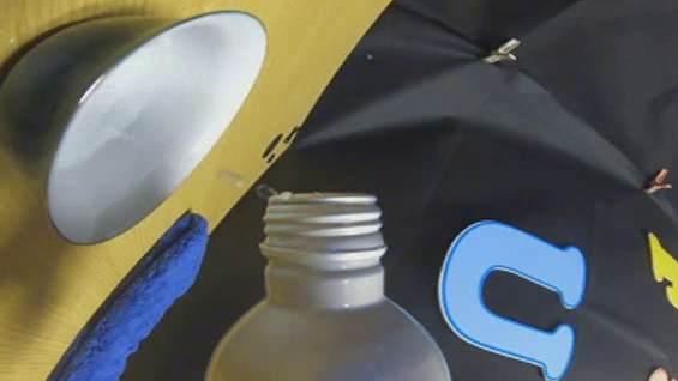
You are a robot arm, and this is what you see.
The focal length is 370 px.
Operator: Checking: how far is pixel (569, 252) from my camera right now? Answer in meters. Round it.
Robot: 0.56 m.
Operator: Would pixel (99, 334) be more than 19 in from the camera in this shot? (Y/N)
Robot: N.
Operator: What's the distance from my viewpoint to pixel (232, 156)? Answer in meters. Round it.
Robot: 0.36 m.
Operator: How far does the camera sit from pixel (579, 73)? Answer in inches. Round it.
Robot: 24 in.
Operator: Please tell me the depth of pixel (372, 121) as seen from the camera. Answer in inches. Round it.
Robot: 26 in.
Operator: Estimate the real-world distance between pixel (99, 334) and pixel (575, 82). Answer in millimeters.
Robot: 892 mm.
